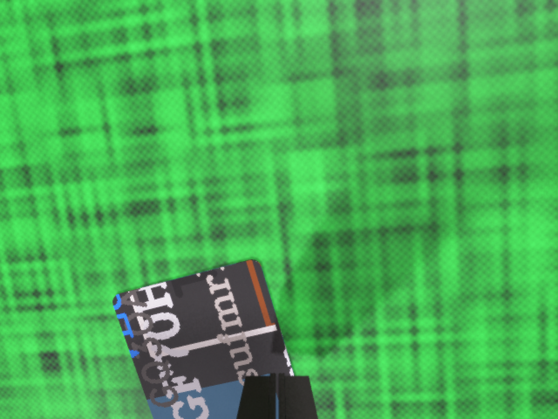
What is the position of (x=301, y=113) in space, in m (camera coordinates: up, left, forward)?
(0.029, -0.007, 0.113)

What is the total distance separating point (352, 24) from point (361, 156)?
0.04 metres

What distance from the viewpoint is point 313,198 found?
0.12 m

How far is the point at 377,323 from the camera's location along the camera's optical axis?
0.394 feet

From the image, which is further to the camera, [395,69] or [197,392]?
[197,392]

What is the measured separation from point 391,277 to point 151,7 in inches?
4.40

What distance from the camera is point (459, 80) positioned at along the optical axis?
107 mm

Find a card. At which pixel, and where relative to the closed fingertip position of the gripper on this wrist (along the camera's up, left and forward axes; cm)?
(202,340), offset (1.1, 2.5, 1.4)

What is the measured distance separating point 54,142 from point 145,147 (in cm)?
3.1

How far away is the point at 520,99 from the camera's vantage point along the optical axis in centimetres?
10.6

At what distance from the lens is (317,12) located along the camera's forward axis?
0.11 m

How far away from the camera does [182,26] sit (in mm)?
113

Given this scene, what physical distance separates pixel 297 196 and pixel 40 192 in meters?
0.09

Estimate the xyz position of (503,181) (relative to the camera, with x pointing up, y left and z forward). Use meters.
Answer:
(0.008, -0.067, 0.110)

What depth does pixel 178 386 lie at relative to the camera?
0.13 m

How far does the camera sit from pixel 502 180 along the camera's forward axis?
4.32 inches
